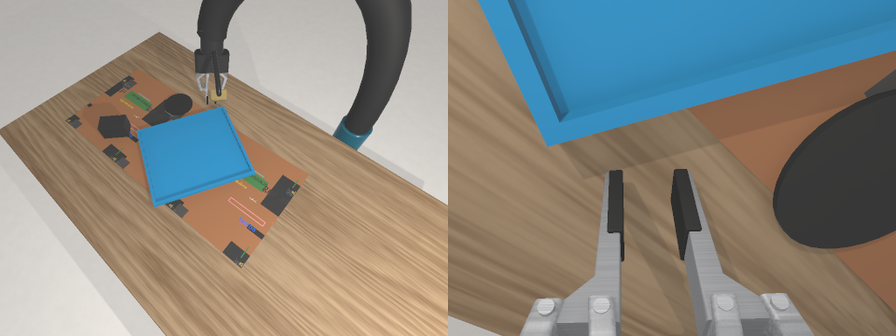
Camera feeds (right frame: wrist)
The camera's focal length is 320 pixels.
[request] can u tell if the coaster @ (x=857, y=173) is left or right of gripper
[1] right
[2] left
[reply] 1
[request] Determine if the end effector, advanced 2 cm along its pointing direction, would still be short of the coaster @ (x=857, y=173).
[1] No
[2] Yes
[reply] 1
